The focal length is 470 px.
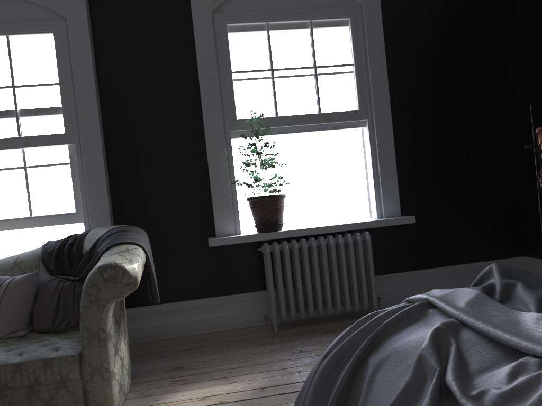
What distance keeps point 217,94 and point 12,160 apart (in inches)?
76.9

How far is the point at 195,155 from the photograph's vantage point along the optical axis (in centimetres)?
451

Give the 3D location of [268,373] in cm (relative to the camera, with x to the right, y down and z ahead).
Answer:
(-2, 113, 330)

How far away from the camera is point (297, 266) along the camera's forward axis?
4274mm

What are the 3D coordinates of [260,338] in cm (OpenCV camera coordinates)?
(-10, 112, 417)

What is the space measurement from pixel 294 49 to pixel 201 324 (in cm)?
280

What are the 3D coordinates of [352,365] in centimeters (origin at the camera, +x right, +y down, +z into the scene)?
(33, 62, 190)

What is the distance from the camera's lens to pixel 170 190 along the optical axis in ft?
14.7

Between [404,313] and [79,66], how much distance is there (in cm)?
364

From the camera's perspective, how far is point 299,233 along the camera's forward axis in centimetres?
436

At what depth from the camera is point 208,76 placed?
4381mm

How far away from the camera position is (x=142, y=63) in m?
4.43

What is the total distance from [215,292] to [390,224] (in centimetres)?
181

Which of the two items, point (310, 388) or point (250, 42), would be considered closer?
point (310, 388)

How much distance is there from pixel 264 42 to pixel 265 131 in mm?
865

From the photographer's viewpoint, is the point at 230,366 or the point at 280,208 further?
the point at 280,208

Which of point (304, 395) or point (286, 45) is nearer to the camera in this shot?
point (304, 395)

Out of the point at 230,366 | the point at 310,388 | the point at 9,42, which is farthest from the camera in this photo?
the point at 9,42

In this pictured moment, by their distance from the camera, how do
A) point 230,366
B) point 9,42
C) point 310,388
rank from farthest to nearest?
point 9,42 → point 230,366 → point 310,388

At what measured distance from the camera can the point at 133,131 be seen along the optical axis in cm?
442

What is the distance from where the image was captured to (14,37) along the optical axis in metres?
4.19

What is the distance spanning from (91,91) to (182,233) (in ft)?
5.04

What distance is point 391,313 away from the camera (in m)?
2.09
